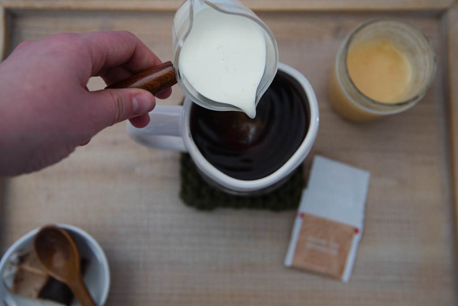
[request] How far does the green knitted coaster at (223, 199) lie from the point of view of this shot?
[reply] 37.9 cm.
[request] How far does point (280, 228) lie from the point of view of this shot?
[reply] 39.2 cm.
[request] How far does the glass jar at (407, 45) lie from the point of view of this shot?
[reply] 37.6 cm.
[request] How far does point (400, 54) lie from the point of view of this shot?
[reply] 38.1 cm.
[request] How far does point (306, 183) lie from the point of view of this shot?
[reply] 39.5 cm.
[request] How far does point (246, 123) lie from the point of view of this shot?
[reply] 32.5 cm.
